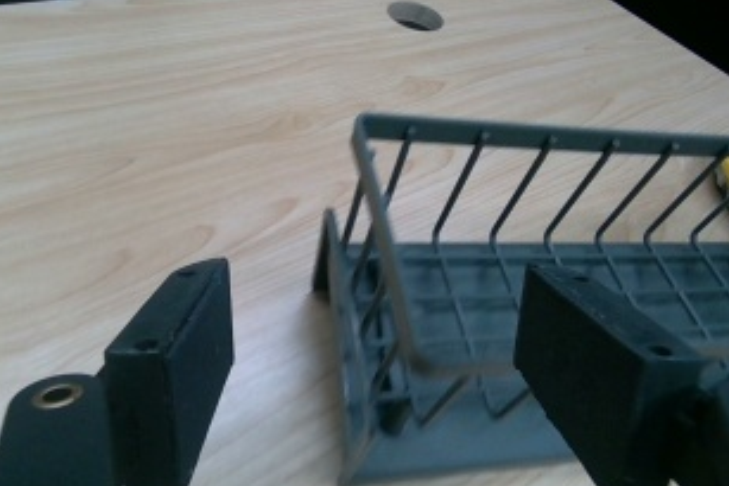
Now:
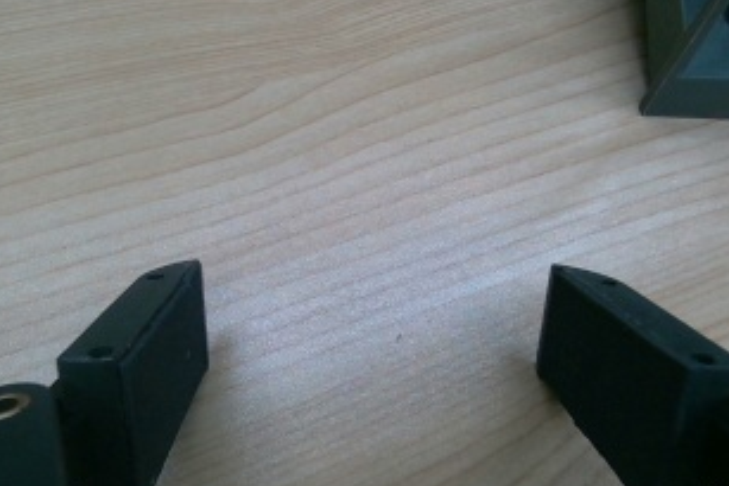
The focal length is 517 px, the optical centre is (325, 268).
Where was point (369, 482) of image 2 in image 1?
out of view
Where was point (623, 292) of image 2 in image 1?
on the gripper
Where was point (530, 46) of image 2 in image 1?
[267, 420]
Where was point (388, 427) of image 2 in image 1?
out of view
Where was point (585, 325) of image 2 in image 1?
on the gripper
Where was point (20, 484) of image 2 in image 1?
on the gripper
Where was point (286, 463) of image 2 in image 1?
out of view
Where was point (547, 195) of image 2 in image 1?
out of view
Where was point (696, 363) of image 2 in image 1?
on the gripper
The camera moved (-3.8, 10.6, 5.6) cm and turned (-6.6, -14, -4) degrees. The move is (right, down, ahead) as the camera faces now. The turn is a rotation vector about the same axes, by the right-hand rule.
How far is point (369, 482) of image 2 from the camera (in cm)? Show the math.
In image 1: out of view, so can't triangulate
Estimated depth ~ 9.9 cm
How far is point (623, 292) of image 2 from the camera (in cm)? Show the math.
In image 1: it moves with the camera, so can't triangulate
Estimated depth ~ 7.8 cm
